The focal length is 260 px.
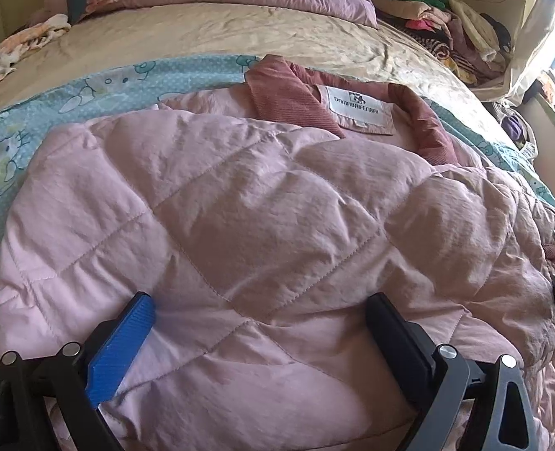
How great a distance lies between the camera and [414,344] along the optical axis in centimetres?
7.1

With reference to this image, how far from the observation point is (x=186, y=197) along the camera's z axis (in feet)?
0.324

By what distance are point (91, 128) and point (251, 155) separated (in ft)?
0.310

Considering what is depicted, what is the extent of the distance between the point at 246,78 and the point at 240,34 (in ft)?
1.001

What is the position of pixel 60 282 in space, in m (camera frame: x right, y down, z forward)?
(-0.082, 0.022, 0.070)

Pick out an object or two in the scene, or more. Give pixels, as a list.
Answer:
- pink quilted jacket [259,228]

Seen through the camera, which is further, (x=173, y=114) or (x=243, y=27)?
(x=243, y=27)

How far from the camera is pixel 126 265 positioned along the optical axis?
84 mm

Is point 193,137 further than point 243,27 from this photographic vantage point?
No

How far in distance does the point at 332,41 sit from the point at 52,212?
2.020 feet

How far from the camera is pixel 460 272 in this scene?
0.325 ft

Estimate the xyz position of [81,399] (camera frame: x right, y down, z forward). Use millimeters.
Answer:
(-47, 43, 38)

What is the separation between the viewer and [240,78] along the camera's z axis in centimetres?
25.8

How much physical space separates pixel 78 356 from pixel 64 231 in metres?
0.054

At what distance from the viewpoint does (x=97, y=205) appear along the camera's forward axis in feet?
0.287

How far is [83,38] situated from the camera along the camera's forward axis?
1.204 ft

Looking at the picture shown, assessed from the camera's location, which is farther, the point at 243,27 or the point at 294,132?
the point at 243,27

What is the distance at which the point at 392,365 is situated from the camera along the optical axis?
3.02 inches
